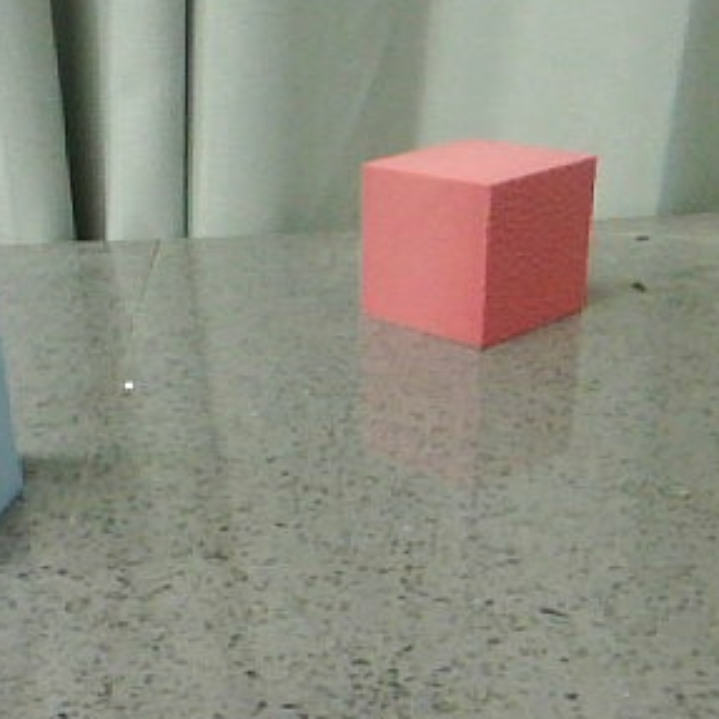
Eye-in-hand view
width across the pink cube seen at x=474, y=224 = 8.2 centimeters
